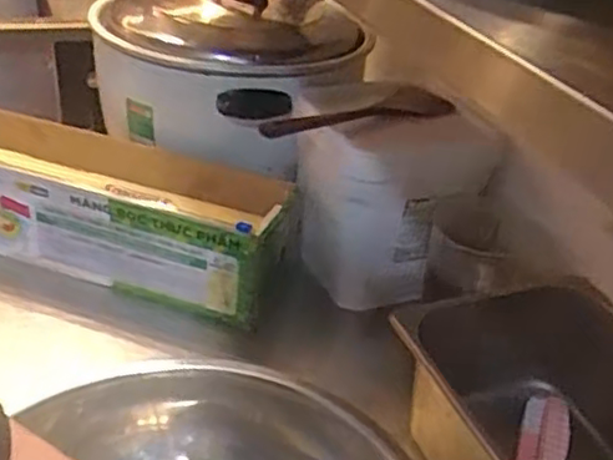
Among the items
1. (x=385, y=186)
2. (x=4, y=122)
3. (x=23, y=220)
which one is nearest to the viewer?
(x=385, y=186)

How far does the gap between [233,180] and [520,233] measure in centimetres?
39.9

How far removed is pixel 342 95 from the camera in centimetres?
108.6

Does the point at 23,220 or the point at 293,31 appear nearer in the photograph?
the point at 23,220

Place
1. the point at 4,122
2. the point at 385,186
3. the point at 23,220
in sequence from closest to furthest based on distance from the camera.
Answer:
the point at 385,186, the point at 23,220, the point at 4,122

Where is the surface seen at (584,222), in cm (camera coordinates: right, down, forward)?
(36.2, -1.0, 98.2)

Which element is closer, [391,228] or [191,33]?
[391,228]

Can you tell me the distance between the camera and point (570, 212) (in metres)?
0.989

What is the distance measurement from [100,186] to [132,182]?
59 mm

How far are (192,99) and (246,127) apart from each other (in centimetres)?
8.8

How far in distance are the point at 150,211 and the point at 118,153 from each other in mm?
185

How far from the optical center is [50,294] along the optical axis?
104.7cm

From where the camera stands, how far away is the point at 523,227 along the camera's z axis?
1024 mm

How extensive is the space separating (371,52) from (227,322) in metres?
0.501

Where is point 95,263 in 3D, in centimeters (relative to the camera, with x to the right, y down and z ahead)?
(-27.9, 4.5, 102.7)

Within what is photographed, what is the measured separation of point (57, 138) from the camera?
43.98 inches

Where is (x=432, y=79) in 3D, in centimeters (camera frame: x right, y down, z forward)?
(20.1, -23.9, 121.2)

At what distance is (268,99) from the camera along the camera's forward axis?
1.059 metres

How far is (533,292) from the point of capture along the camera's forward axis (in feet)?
2.763

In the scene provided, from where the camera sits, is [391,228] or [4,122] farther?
[4,122]

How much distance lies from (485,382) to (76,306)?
1.771 feet

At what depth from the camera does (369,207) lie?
3.137 ft

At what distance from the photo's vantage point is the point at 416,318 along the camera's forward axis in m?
0.872
